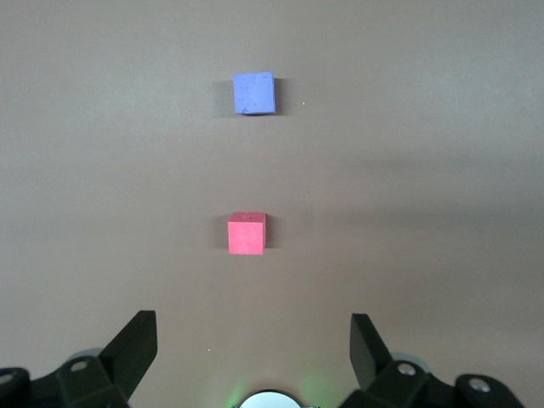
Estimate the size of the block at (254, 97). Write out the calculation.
Real size ~ 6.1 cm
Endpoints: (253, 73), (255, 114)
Apparent size = sqrt((255 - 253)**2 + (114 - 73)**2) = 41 px
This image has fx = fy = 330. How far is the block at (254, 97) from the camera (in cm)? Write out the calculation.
Depth = focal length * real size / apparent size = 330 * 6.1 / 41 = 49.1 cm
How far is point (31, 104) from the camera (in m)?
0.59
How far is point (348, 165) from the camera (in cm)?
58.8
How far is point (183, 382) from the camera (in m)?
0.72
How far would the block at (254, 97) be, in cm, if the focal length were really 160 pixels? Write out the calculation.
Depth = focal length * real size / apparent size = 160 * 6.1 / 41 = 23.8 cm
